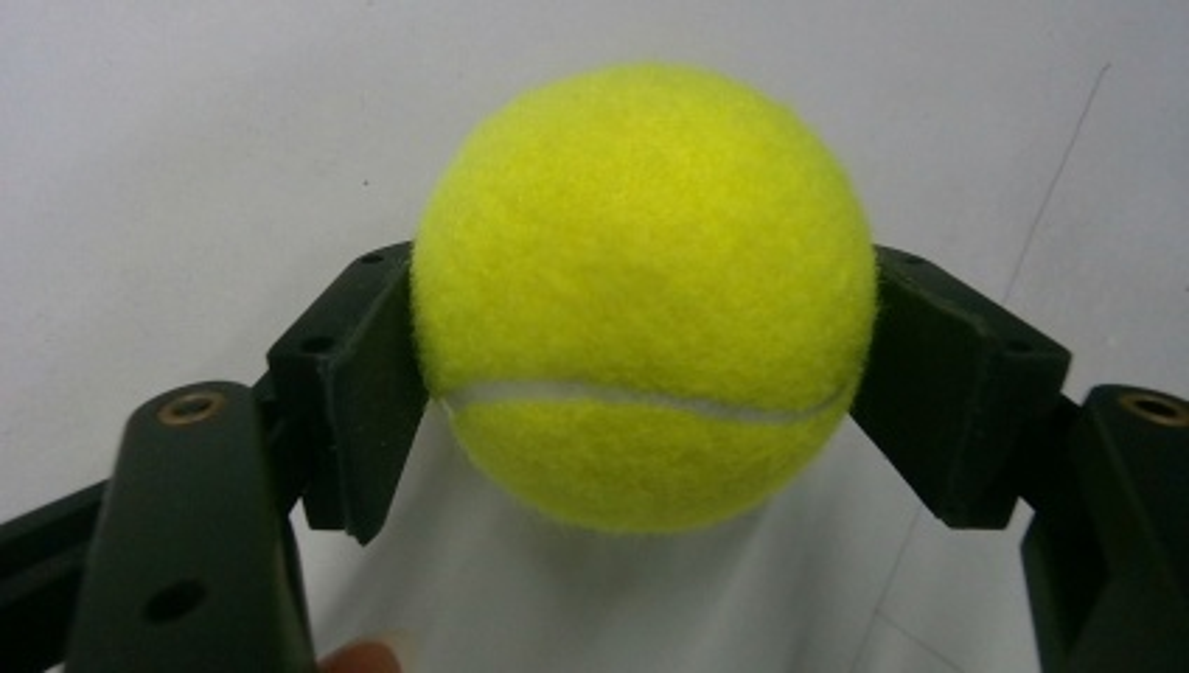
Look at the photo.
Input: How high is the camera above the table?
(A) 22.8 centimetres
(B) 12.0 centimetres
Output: (B)
